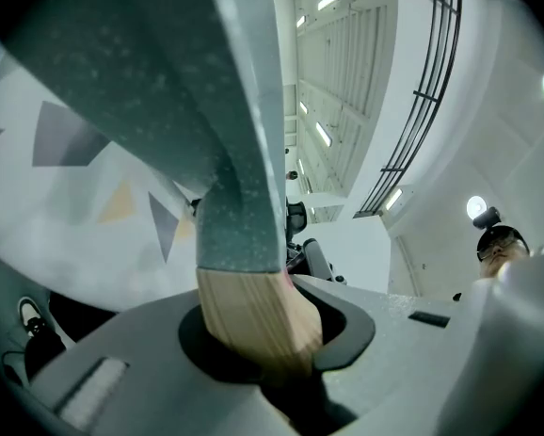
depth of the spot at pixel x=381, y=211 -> 3567 mm
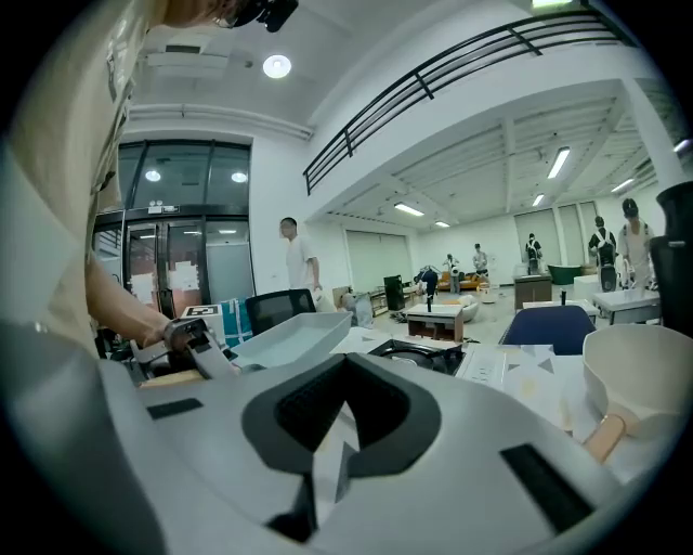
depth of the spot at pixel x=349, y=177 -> 2328 mm
